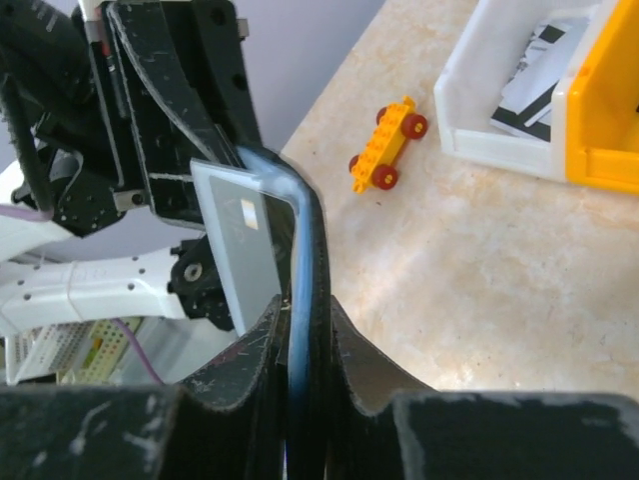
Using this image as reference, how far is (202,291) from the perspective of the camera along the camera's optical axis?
433 millimetres

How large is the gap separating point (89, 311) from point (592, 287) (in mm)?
458

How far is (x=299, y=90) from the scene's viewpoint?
2.331ft

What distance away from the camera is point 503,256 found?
36.4 cm

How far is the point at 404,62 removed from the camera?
546 mm

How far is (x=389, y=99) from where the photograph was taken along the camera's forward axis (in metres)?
0.543

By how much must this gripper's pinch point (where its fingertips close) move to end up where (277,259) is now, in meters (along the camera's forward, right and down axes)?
(0.009, -0.011, -0.014)

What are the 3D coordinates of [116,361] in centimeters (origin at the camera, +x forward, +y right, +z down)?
(86.5, -41.1, 24.5)

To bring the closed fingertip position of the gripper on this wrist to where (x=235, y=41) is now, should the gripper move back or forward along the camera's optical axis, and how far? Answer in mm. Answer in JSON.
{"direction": "forward", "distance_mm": 57}

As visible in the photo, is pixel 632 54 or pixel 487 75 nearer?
pixel 632 54

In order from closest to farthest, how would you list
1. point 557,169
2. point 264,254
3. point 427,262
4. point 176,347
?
point 264,254 < point 557,169 < point 427,262 < point 176,347

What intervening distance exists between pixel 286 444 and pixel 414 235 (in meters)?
0.371

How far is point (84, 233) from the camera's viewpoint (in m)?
0.334

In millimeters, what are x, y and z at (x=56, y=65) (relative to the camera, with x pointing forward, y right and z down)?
(241, -148, -98)

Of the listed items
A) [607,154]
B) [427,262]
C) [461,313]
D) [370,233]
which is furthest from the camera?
[370,233]

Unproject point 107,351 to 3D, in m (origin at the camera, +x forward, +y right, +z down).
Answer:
(0.852, -0.423, 0.222)

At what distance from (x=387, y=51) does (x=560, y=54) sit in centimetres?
25.8

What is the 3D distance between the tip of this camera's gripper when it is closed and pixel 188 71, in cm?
13.2

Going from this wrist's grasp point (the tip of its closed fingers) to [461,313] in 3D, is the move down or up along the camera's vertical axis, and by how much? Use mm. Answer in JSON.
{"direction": "down", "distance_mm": 42}

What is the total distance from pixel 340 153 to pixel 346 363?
1.682ft

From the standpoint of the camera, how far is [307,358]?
0.093 m

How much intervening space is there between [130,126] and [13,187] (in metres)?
0.177

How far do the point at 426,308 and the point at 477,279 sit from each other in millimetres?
55

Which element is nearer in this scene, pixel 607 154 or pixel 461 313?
pixel 607 154

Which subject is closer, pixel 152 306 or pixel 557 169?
pixel 557 169

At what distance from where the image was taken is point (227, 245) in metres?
0.178

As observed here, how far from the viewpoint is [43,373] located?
84.2cm
